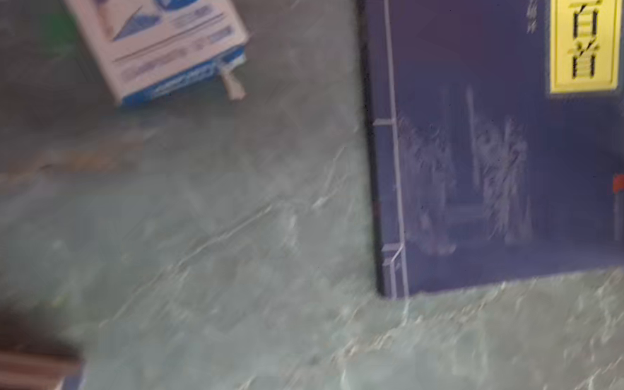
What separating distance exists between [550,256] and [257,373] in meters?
0.140

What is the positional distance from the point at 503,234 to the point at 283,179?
10.2 cm

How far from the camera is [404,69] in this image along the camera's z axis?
20.1 centimetres

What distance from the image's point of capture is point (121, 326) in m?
0.179

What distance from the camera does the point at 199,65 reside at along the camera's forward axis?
0.174 m

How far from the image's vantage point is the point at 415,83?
0.661ft

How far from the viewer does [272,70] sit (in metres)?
0.195

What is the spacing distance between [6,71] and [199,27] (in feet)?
0.213

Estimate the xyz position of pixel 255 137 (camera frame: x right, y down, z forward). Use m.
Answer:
(-0.021, -0.021, 0.193)

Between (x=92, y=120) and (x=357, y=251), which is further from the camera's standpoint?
(x=357, y=251)

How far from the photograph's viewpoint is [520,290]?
22.3cm

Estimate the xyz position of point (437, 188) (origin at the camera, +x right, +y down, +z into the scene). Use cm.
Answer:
(5.5, -0.2, 20.3)

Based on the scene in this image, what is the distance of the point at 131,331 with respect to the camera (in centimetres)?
18.0

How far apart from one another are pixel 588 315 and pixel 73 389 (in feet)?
0.764

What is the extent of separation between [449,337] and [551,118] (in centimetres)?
10.6

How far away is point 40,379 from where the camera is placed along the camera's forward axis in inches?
6.14

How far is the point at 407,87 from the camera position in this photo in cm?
20.1

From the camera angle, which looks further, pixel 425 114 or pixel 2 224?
pixel 425 114

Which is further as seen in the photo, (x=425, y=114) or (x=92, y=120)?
(x=425, y=114)

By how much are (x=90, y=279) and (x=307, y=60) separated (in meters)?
0.113

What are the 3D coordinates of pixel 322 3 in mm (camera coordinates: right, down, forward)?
(6, -74, 202)
